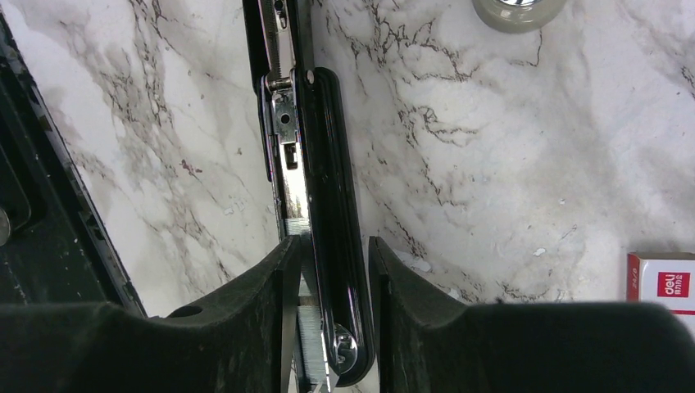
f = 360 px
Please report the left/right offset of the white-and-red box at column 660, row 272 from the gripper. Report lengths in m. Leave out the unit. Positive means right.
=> 0.124
